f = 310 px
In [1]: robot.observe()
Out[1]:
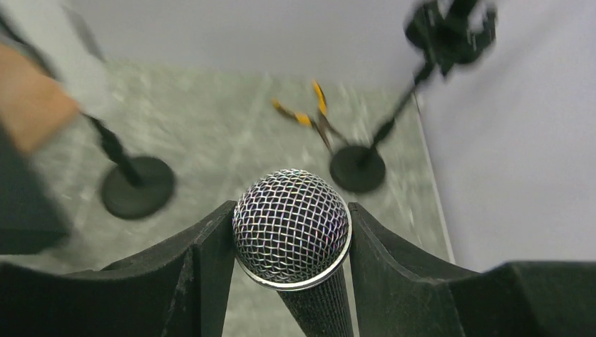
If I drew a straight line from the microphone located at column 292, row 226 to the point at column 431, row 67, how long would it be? About 32.6 cm.
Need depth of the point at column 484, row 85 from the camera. About 53.8 cm.
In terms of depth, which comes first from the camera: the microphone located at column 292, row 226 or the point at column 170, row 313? The point at column 170, row 313.
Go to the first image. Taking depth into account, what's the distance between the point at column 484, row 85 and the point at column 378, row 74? About 20.7 cm.
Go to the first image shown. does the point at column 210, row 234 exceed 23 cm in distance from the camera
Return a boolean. False
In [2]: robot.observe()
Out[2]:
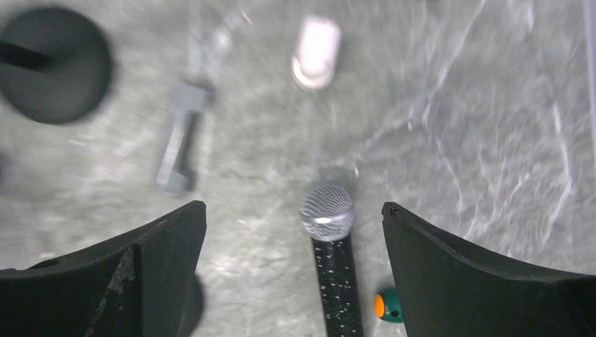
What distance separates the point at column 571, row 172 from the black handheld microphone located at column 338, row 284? About 28.3 cm.
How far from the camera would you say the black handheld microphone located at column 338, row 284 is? About 29.9 cm.
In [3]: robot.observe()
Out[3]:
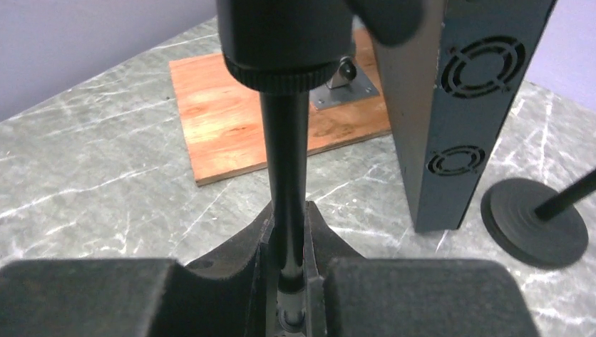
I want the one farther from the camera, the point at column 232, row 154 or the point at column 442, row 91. The point at column 232, row 154.
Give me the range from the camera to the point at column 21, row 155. About 37.1 cm.
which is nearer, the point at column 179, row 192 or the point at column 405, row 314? The point at column 405, row 314.
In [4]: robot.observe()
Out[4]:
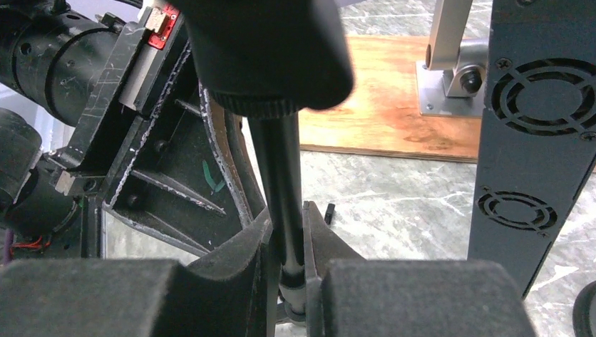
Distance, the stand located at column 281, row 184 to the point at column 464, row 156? About 33.3 cm.
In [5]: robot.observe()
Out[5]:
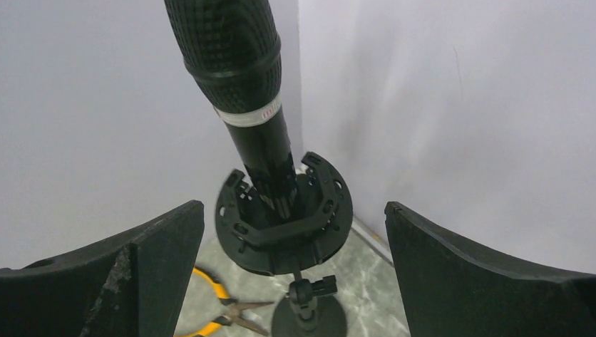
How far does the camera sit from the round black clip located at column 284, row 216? About 24.4 cm.
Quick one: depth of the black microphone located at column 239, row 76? About 13.4 cm.
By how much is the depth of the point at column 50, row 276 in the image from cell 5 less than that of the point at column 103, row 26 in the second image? 23.3 cm.
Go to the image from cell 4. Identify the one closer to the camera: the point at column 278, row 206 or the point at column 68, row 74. The point at column 278, row 206.
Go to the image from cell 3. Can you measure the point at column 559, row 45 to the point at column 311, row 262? About 57.5 cm.
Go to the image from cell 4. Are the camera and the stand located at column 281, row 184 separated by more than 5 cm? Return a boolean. True
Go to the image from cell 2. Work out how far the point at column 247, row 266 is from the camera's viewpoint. About 32.9 cm.
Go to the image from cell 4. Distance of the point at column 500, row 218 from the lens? About 18.0 cm.
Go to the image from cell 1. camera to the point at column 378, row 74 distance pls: About 66.1 cm.
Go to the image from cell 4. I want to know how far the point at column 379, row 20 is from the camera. About 52.1 cm.
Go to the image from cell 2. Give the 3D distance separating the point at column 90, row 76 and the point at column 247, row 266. About 23.9 cm.
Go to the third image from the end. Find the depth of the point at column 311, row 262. About 7.7 cm.
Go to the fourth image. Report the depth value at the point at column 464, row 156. About 34.7 cm.
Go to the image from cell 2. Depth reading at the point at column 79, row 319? About 6.7 cm.
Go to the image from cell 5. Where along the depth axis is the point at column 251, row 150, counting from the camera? About 18.3 cm.
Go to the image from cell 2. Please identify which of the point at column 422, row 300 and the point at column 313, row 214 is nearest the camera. The point at column 422, row 300.
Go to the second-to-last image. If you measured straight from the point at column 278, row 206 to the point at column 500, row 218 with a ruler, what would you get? About 15.7 cm.
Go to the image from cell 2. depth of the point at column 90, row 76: About 28.9 cm.
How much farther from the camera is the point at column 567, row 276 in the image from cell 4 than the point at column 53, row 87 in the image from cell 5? 5.3 cm.
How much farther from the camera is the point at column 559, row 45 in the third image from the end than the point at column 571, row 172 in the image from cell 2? 12.0 cm.
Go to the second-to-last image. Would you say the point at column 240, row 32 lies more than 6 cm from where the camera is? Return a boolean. False
